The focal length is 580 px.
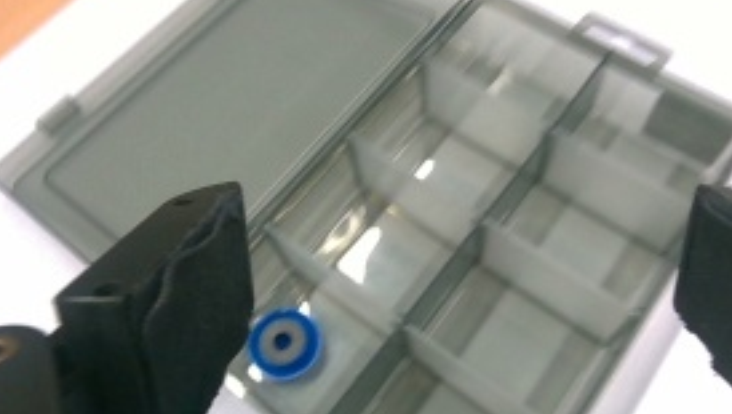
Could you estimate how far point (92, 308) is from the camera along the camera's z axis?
70mm

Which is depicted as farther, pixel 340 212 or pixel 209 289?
pixel 340 212

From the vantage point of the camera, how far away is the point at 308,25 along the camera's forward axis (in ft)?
1.026

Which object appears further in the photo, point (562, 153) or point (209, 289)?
point (562, 153)

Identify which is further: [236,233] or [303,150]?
[303,150]

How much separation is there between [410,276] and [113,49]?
20.9 cm

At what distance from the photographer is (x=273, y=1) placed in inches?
12.77

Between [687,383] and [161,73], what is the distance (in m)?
0.283

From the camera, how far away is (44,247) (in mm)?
275

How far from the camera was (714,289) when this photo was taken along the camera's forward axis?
0.285ft

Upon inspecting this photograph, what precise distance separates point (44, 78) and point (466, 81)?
0.742ft

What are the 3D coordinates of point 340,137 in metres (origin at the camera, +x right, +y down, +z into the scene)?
(-0.009, -0.028, 0.238)

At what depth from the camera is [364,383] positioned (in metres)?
0.200

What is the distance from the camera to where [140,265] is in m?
0.078

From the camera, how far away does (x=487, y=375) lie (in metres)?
0.220

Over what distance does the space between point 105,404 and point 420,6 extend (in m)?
0.264

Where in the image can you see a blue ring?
[281,348]

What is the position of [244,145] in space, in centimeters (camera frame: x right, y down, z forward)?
(-5.6, -2.8, 28.0)
